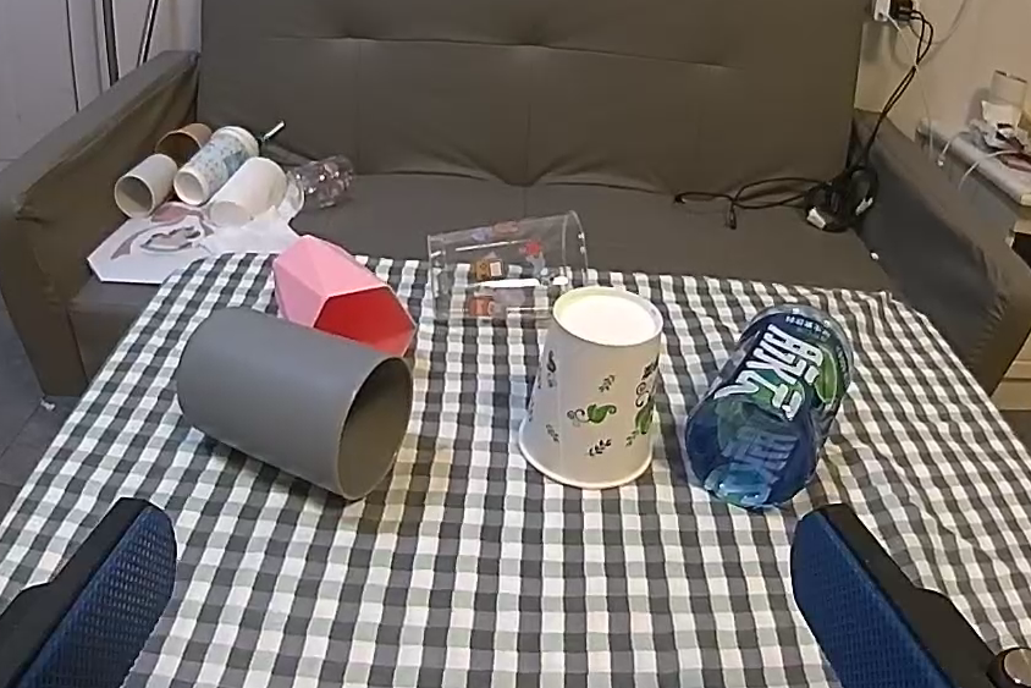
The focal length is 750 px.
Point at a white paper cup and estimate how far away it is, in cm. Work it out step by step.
Pixel: (595, 390)
Endpoints: (574, 487), (626, 292)
Size in the image = sqrt((626 - 574)^2 + (487 - 292)^2) = 202 px
Real size: about 10.0 cm
Depth = focal length * real size / size in the image = 750 * 10.0 / 202 = 37.1 cm
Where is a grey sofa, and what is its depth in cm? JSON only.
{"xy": [535, 94], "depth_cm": 122.0}
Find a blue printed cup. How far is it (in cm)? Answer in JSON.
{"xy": [770, 406], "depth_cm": 32.6}
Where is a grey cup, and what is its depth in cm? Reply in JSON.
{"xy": [295, 381], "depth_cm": 32.5}
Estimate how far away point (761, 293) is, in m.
0.54
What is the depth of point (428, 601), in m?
0.30
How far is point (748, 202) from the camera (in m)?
1.23
